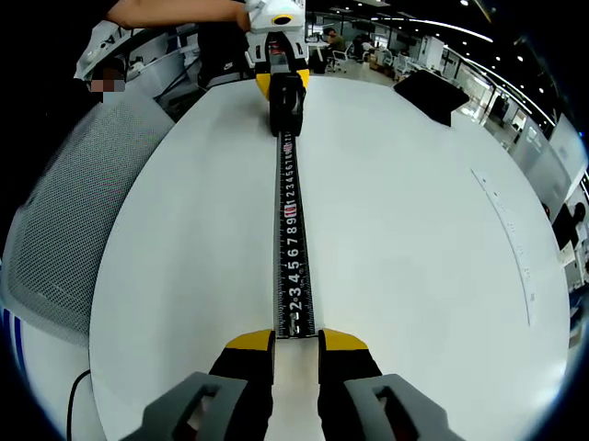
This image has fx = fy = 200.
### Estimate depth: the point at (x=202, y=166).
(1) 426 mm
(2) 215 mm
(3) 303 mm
(2) 215 mm

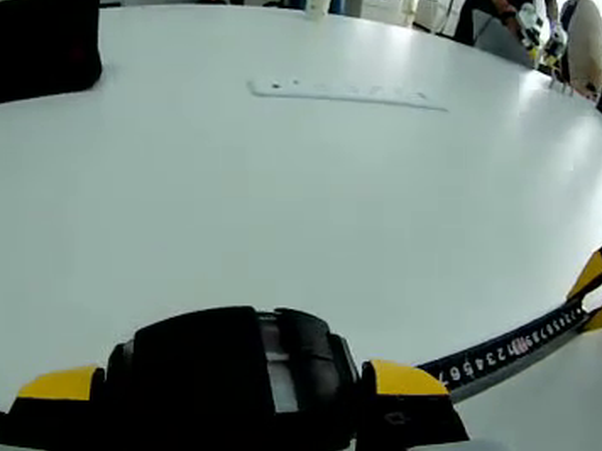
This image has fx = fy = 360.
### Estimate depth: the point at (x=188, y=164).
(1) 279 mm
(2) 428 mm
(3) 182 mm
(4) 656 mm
(1) 279 mm

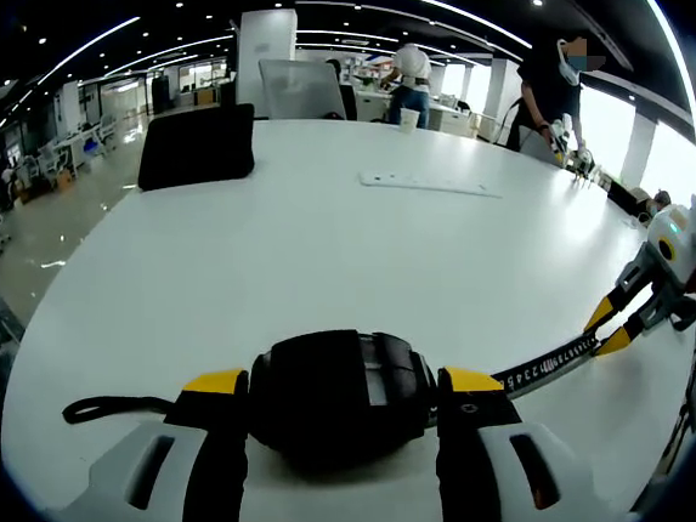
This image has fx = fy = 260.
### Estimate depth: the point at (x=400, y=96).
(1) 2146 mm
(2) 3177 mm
(1) 2146 mm

